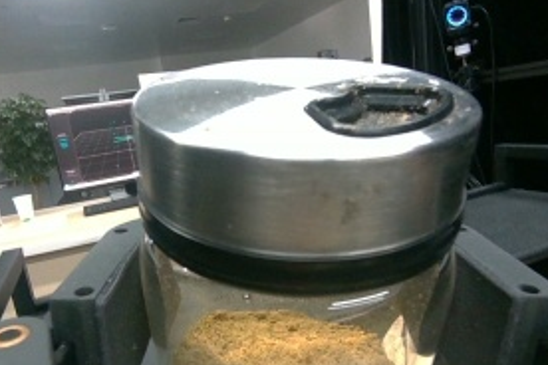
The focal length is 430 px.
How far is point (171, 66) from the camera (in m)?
5.560
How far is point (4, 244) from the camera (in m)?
1.335
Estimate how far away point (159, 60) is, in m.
5.512
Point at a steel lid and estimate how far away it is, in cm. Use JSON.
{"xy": [306, 151], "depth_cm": 5.0}
